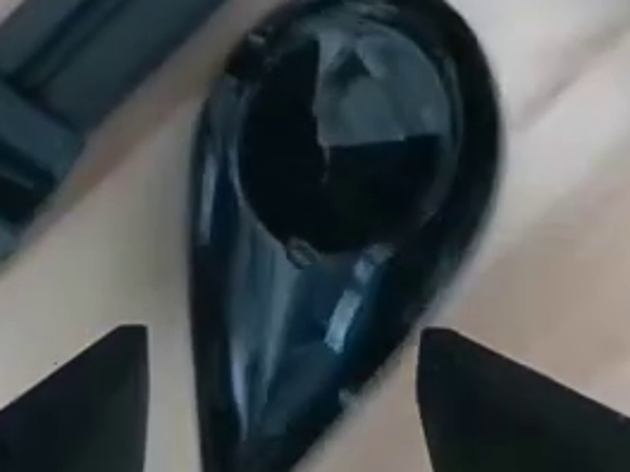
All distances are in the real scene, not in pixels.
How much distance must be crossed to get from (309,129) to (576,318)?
6.3cm

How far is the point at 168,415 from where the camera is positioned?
0.145 metres

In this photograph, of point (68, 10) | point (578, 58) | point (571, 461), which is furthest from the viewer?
point (578, 58)

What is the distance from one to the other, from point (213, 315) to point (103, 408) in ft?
0.150

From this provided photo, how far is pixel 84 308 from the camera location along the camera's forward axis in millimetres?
139

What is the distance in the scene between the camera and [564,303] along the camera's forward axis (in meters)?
0.151

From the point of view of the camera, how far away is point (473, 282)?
148 millimetres

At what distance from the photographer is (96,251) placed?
0.137 m

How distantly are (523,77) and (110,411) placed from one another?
0.316 feet

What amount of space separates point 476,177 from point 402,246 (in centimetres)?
1.7

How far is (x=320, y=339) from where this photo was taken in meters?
0.125

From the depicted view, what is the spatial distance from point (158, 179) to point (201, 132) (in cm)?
1.4

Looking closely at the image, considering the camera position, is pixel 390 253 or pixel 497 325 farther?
pixel 497 325

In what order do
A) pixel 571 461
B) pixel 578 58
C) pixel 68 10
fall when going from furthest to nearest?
pixel 578 58 > pixel 68 10 > pixel 571 461

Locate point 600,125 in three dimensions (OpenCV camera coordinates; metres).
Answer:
(0.050, -0.020, 0.145)

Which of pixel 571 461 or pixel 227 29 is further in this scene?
pixel 227 29

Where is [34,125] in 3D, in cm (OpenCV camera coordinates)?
(-4.1, -1.6, 10.9)

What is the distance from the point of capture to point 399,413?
15.1 centimetres

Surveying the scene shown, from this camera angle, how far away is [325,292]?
12.5 cm

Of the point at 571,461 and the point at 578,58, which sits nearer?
the point at 571,461

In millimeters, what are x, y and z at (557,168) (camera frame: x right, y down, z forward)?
(42, -12, 146)

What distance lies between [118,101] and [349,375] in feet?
0.192

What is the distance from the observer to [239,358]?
12.2 cm
